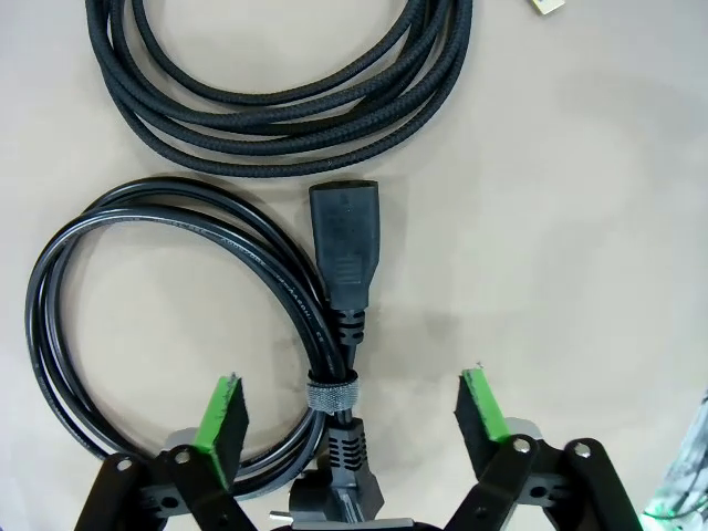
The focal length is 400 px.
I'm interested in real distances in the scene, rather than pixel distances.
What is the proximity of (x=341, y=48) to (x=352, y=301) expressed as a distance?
9.0cm

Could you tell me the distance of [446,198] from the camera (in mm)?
143

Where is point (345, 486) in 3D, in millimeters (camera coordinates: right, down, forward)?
(-3, 88, 149)

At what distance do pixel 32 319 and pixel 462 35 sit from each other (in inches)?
8.37

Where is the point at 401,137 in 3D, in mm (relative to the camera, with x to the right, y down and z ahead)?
(16, -45, 128)

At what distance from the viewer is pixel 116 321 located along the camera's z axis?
156 millimetres

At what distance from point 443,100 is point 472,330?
3.58 inches

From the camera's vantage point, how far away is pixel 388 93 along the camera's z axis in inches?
5.03

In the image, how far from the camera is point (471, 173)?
140mm

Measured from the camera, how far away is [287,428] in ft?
0.567

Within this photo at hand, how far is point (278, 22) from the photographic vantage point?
12.2cm

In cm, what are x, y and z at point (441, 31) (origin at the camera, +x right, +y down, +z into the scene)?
(3.2, -8.6, 12.3)

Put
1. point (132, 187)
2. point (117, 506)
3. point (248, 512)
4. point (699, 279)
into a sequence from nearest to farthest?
1. point (117, 506)
2. point (132, 187)
3. point (699, 279)
4. point (248, 512)

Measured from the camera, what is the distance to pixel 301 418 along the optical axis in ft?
0.561

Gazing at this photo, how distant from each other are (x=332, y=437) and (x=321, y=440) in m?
0.011

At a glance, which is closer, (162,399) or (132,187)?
(132,187)

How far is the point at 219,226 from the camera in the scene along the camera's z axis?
5.26 inches

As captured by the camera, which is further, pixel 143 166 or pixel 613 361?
pixel 613 361

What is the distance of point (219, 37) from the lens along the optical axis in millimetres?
123

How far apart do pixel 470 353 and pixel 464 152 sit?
82mm

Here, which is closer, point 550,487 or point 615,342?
point 550,487

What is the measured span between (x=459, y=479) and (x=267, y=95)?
0.652ft

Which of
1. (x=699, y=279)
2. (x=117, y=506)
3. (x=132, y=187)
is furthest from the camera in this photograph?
(x=699, y=279)
